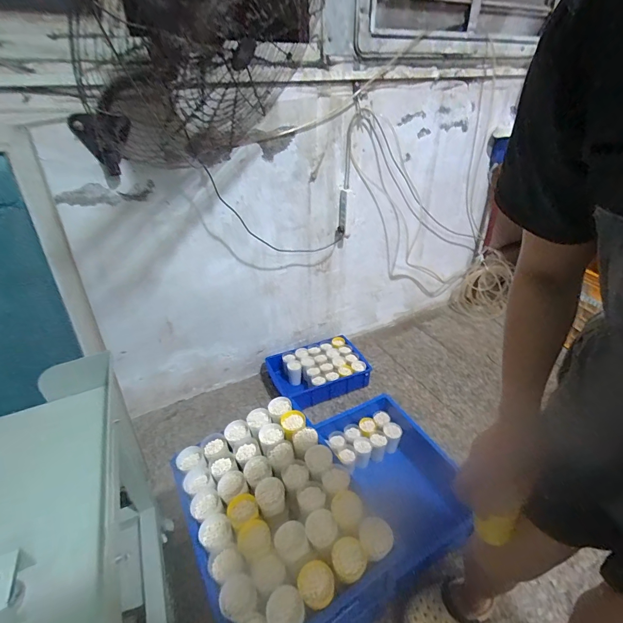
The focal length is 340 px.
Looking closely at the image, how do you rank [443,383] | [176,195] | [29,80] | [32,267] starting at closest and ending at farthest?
[29,80], [32,267], [176,195], [443,383]

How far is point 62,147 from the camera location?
83.9cm

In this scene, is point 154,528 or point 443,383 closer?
point 154,528

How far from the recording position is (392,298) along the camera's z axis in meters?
1.712

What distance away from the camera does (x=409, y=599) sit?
0.847m

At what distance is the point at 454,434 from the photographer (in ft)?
4.034

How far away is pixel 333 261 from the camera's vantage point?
1.461 m

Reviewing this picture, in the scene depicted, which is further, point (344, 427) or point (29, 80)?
point (344, 427)

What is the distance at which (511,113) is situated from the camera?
1.449 m

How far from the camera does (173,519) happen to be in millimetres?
1034

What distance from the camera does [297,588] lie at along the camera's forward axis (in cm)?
60.1

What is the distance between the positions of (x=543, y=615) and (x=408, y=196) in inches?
55.07

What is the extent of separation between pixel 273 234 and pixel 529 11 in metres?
1.299

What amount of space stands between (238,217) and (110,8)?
2.030ft

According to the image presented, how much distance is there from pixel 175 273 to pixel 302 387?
699mm

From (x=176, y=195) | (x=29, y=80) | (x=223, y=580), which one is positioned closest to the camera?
(x=223, y=580)

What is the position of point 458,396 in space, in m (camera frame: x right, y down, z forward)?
(0.623, 0.360, 1.440)

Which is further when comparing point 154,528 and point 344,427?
point 344,427

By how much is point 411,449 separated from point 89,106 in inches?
52.77

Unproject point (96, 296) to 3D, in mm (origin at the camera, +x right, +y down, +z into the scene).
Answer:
(-662, -45, 1042)

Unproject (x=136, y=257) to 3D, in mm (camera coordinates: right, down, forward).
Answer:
(-552, -172, 1072)

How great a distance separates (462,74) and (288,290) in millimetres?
1064

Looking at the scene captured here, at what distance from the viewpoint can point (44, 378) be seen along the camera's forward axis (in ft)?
2.195
